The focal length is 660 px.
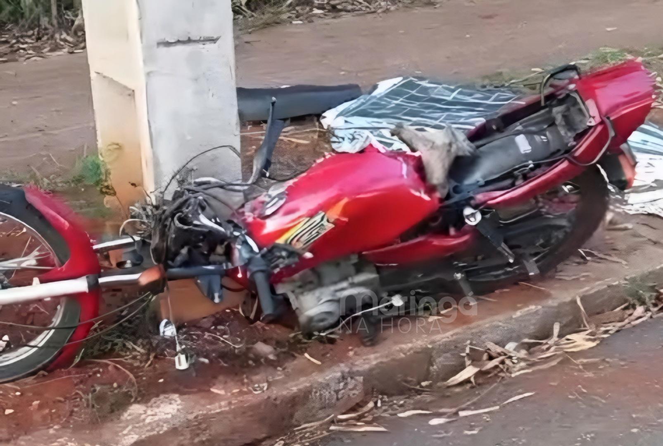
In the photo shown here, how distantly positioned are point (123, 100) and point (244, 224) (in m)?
1.10

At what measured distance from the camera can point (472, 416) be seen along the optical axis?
9.39 feet

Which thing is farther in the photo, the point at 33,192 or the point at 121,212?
the point at 121,212

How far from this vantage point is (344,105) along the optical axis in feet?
16.4

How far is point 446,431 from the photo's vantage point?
278 cm

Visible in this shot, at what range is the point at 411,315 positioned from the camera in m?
3.19

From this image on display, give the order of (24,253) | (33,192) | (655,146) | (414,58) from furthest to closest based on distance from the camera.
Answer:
(414,58) → (655,146) → (24,253) → (33,192)

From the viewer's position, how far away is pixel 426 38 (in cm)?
752

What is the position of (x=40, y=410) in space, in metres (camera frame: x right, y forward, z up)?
(-1.15, 2.61, -0.74)

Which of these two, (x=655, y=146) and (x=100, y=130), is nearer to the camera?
(x=100, y=130)

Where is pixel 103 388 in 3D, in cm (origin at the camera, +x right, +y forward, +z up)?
(-93, 270, -67)

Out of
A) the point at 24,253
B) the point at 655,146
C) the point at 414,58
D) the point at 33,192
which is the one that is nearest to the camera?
the point at 33,192

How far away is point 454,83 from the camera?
5.87 metres

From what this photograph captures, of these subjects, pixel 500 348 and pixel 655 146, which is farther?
pixel 655 146

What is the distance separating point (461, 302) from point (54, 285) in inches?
72.9

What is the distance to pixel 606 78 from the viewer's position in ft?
10.4

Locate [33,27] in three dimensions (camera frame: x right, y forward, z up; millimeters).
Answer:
(-3408, 7578, 2233)

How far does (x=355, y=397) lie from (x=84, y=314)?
1.19 m

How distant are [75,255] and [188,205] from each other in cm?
48

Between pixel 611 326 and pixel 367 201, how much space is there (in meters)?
1.61

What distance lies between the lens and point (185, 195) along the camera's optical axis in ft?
8.77

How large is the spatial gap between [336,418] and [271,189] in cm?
102

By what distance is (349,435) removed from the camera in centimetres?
278
